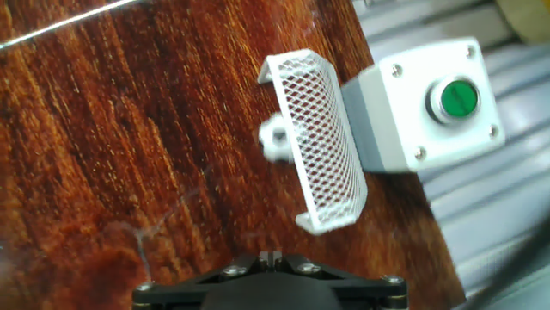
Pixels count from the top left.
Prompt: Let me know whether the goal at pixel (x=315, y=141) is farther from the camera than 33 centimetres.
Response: No

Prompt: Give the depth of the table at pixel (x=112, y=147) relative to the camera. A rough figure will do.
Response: 27 centimetres

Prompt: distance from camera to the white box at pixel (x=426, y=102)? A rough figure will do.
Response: 23 centimetres

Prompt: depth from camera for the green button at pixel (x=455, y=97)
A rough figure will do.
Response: 23 centimetres

